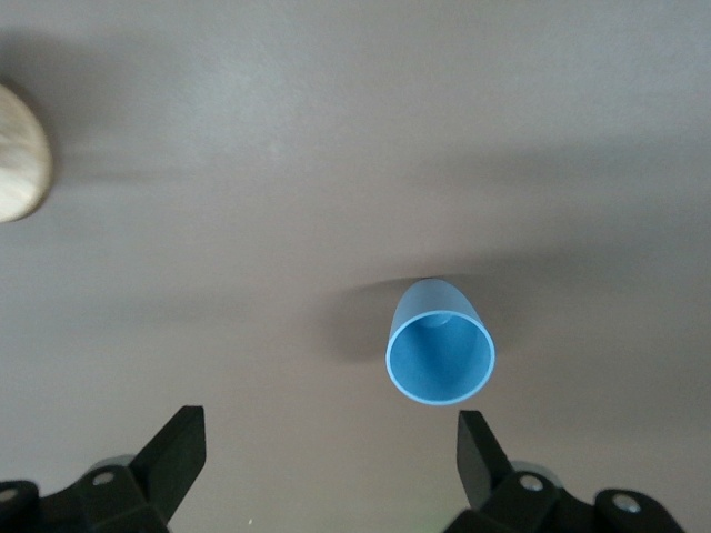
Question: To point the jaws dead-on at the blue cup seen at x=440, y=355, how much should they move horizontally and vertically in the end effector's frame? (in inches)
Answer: right: 3.2 in, down: 1.2 in

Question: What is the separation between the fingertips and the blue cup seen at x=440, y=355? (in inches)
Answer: 9.1 in

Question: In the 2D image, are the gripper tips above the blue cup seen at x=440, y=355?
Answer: no

